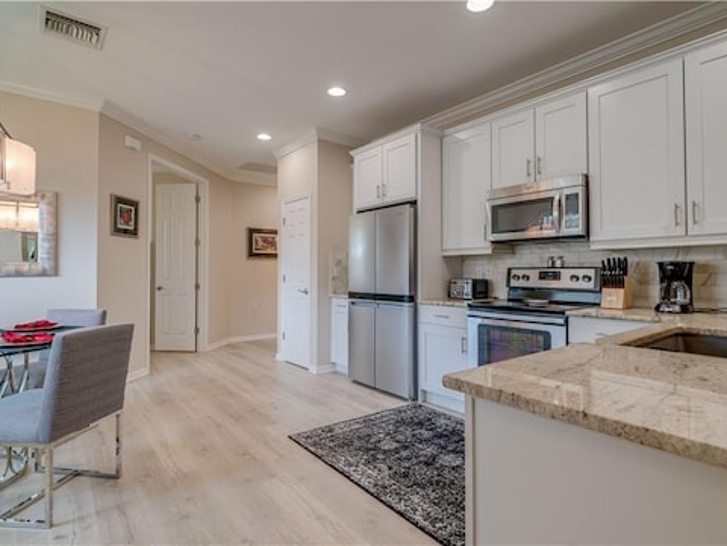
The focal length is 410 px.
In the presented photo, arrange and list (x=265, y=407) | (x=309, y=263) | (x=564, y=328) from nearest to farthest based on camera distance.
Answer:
(x=564, y=328) < (x=265, y=407) < (x=309, y=263)

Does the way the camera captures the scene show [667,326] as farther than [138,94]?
No

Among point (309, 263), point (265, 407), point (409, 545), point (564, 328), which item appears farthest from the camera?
point (309, 263)

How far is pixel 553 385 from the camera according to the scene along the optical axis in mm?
856

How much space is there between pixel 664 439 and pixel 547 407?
0.60 ft

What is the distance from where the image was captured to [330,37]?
273 centimetres

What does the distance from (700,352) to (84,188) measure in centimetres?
458

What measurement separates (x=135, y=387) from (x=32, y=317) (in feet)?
3.44

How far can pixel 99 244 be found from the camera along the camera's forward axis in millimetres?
3769

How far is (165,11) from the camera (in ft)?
8.09

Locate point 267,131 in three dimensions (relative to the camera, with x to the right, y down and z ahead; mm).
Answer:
(-1059, -1562, 4509)

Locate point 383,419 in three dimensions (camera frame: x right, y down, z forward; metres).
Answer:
(0.16, 1.11, 3.08)

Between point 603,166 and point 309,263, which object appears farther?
point 309,263

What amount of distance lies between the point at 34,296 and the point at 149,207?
145 centimetres

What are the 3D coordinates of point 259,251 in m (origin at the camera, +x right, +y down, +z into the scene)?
(-1.69, -0.36, 6.66)

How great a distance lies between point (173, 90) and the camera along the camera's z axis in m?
3.53

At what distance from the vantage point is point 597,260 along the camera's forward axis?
9.65 feet

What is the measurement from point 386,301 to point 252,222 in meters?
3.65

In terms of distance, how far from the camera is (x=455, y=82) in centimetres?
337

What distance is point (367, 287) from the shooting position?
396cm

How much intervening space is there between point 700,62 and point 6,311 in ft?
16.7

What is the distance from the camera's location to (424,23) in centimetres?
258

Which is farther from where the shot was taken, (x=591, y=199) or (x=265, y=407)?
(x=265, y=407)
